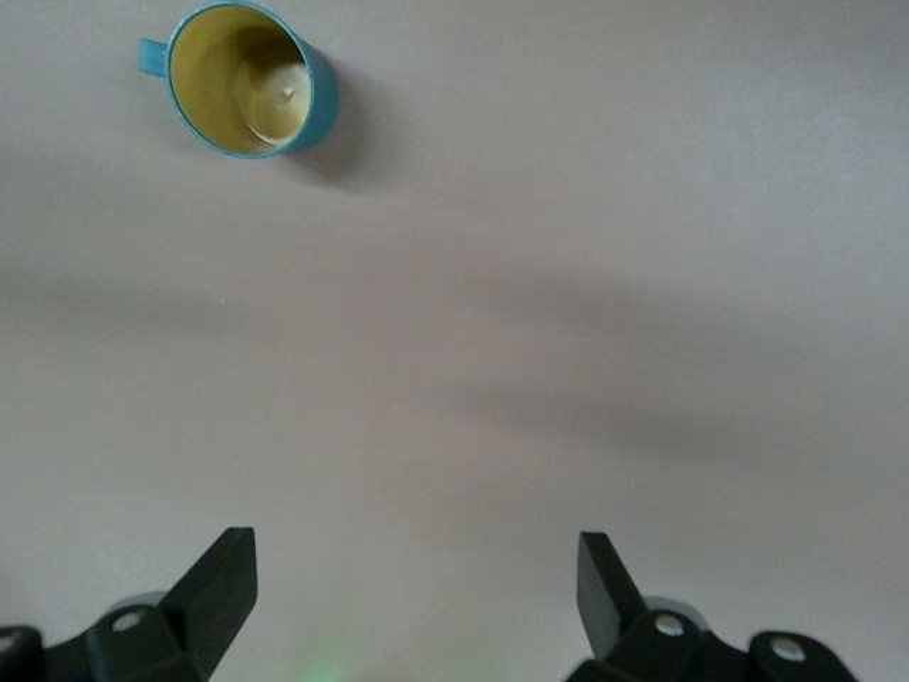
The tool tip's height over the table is 30.2 cm.
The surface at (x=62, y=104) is 0.0 cm above the table.
